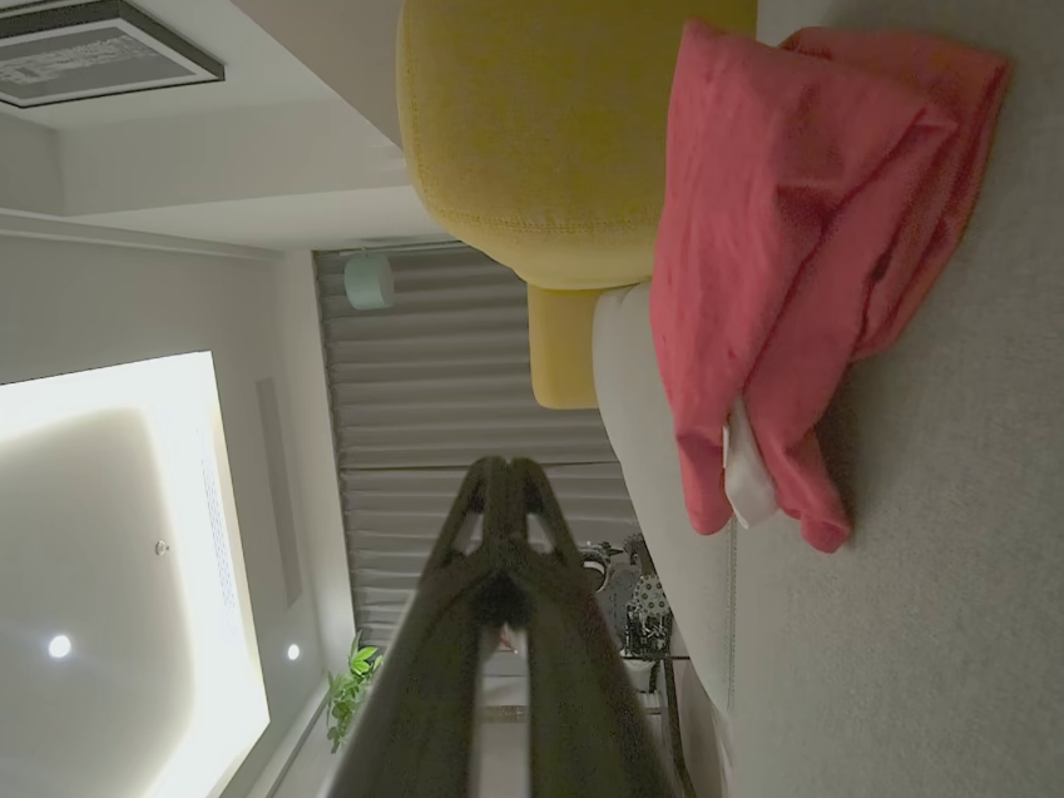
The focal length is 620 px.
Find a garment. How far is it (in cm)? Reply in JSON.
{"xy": [801, 261], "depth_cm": 21.1}
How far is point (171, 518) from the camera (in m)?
2.84
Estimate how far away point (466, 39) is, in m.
0.56
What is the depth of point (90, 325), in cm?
243.7
